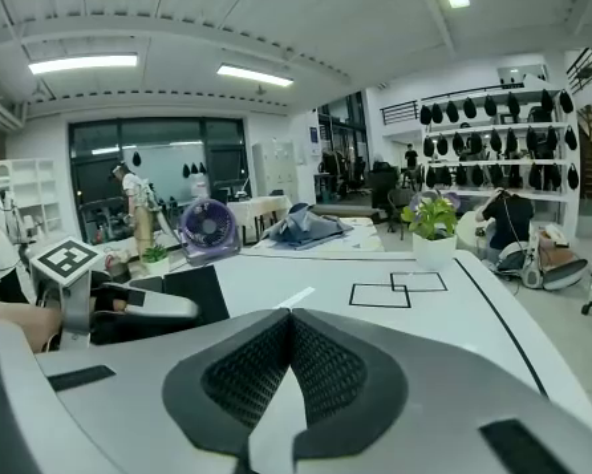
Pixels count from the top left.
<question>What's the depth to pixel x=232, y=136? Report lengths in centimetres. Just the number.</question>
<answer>414.9</answer>
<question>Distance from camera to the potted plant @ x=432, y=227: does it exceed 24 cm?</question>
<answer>yep</answer>
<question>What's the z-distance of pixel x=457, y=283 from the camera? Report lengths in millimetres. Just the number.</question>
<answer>312</answer>
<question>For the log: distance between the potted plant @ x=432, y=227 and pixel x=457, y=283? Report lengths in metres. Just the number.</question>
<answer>0.114</answer>
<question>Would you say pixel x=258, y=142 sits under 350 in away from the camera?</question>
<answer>yep</answer>
